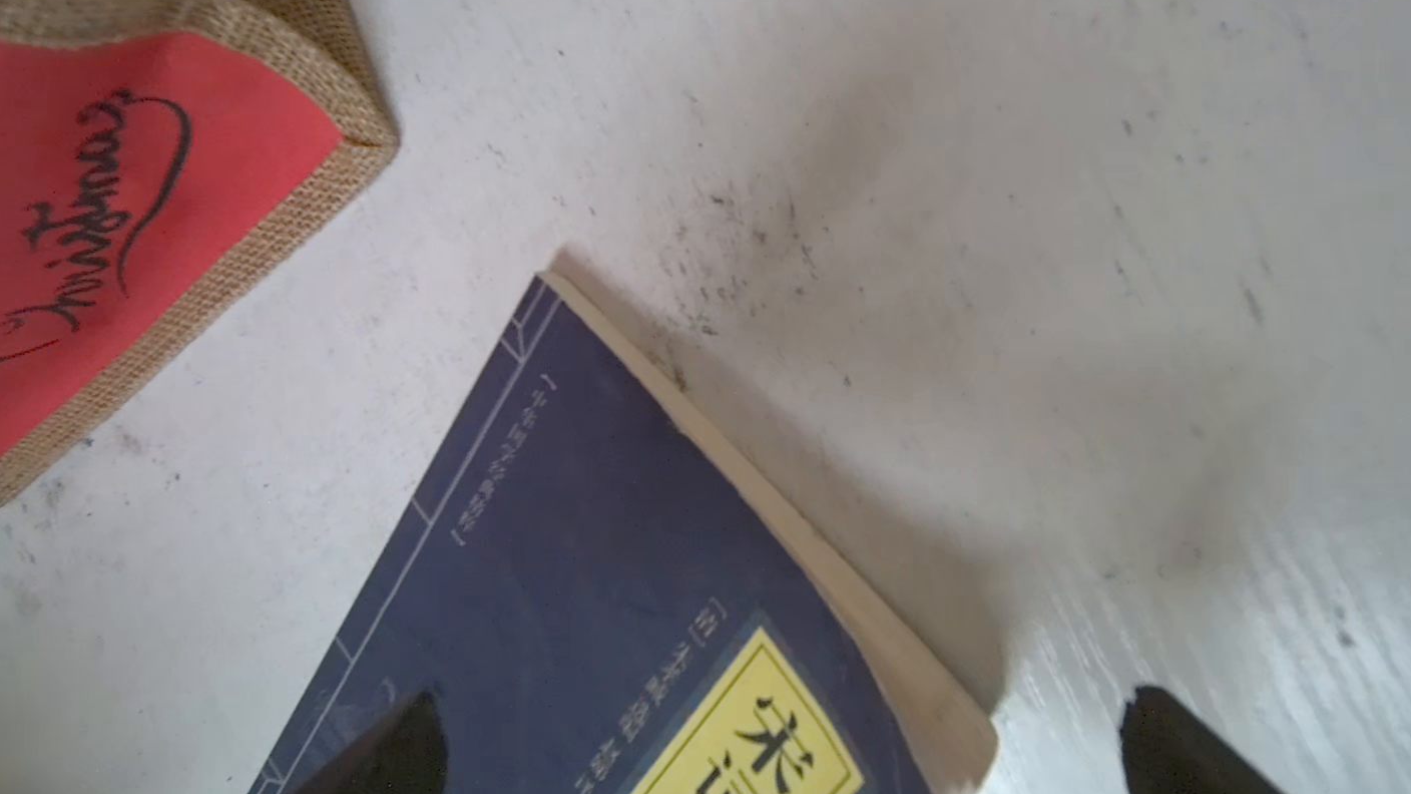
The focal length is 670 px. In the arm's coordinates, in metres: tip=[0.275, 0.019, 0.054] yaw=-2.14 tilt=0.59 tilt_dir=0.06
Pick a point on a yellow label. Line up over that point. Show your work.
Yellow label: pixel (749, 782)
Where the gripper would land: (854, 619)
Gap right in the image ≈ -0.024 m
Gap up in the image ≈ -0.037 m
Image right, in the arm's axes = (cos(yaw), sin(yaw)) = (cos(-2.14), sin(-2.14)) = (-0.539, -0.842)
Image up, in the arm's axes = (-sin(yaw), cos(yaw)) = (0.842, -0.539)
Move = gap right × image right + gap up × image up = -0.024 × (-0.539, -0.842) + (-0.037) × (0.842, -0.539) = (-0.018, 0.040) m
New position = tip + move = (0.275, 0.019) + (-0.018, 0.040) = (0.257, 0.059) m
Distance to move = √((-0.018)² + 0.040²) = 0.044 m
Lined up to begin with (within 0.02 m)? 0.044 ≥ 0.02, so no
